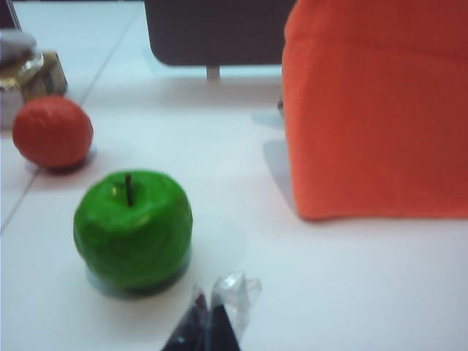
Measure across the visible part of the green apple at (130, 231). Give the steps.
True size ≈ 7.6 cm
Endpoints: (73, 231), (191, 231)
Apparent size = 191 - 73 = 118 px
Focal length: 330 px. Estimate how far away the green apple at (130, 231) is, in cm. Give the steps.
Distance from the camera = focal length · true size / apparent size = 330 · 7.6 / 118 = 21.3 cm
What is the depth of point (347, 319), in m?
0.23
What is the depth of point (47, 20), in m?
0.90
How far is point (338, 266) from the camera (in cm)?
26.5
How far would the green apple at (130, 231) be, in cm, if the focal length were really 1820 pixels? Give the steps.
Distance from the camera = focal length · true size / apparent size = 1820 · 7.6 / 118 = 117.2 cm
